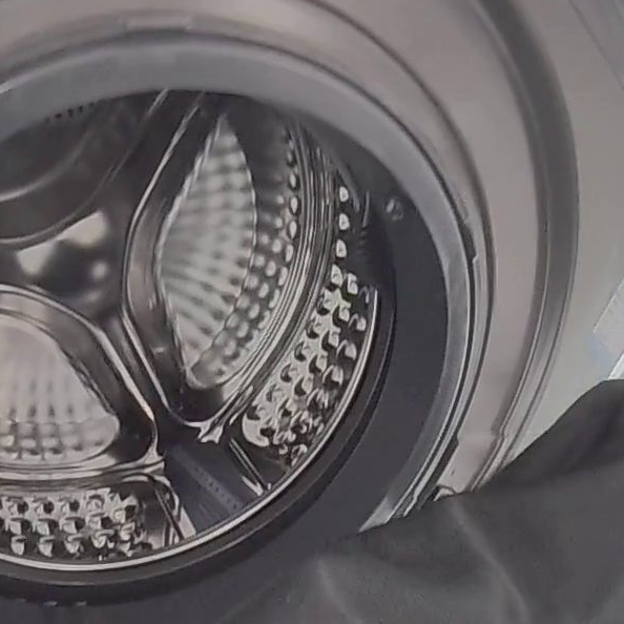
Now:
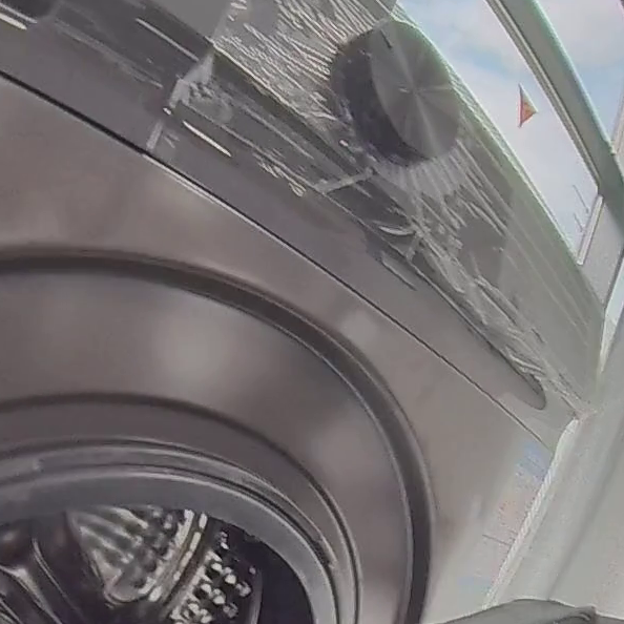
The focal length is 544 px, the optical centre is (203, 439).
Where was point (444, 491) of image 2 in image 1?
[588, 213]
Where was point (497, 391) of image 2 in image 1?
out of view
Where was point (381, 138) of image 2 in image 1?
out of view
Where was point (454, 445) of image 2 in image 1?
[604, 165]
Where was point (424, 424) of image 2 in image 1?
[579, 124]
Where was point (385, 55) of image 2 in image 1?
out of view
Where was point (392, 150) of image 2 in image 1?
out of view
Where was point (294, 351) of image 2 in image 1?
out of view
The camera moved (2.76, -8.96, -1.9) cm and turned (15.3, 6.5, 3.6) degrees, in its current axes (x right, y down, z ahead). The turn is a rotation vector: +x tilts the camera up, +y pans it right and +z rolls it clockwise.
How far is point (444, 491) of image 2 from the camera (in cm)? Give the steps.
Match in image 1: (588, 213)
Lens distortion: too large to triangulate
Depth: about 30.4 cm
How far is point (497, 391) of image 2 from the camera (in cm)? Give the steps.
Match in image 1: out of view, so can't triangulate
Depth: about 29.6 cm
